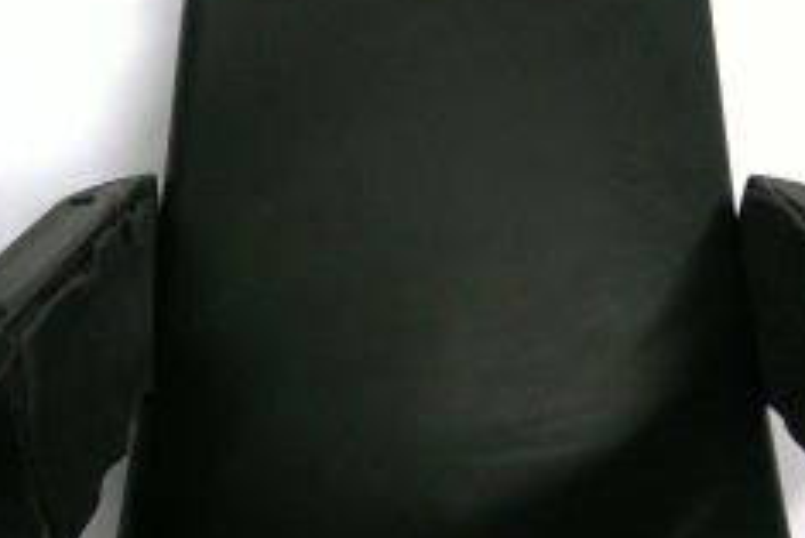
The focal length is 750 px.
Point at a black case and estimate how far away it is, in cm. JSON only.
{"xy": [453, 426], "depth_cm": 8.7}
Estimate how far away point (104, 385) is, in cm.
7.8
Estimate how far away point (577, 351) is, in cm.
8.9
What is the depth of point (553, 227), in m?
0.094
